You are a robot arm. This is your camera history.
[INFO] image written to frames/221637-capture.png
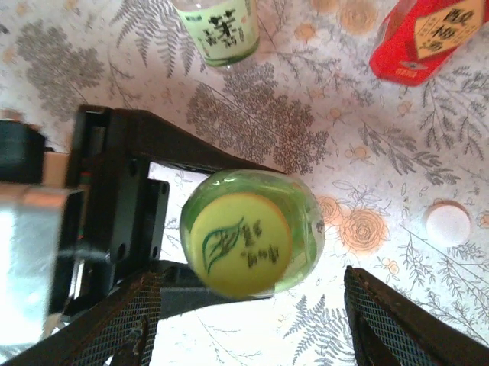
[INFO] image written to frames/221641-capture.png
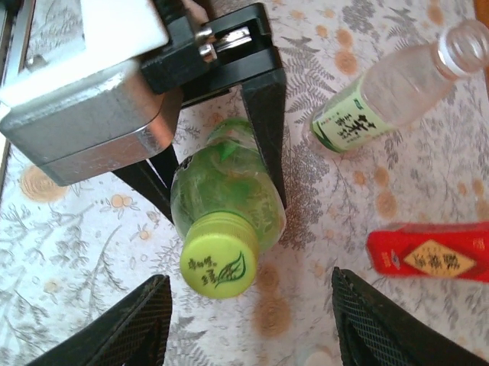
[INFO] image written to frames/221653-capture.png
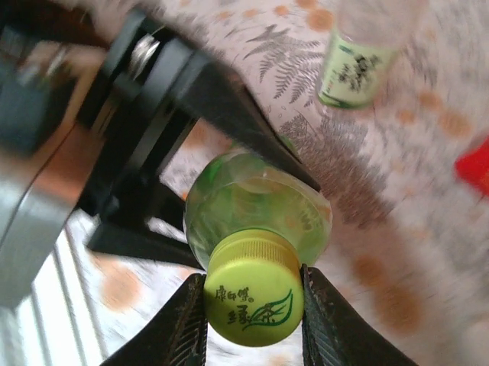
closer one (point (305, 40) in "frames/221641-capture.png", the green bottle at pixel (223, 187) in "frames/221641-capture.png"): the green bottle at pixel (223, 187) in "frames/221641-capture.png"
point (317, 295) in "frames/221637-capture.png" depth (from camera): 295 mm
